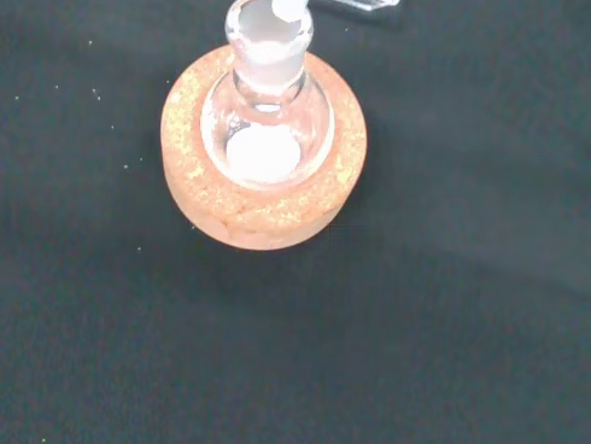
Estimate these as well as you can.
### Camera-to-spot at <132, 196> range?
approximately 29.7 cm

### Check whether the camera can see a small round flask. (yes/no)
yes

### How far does the spot at <360, 114> lie from the point of view of this shot?
approximately 29.1 cm

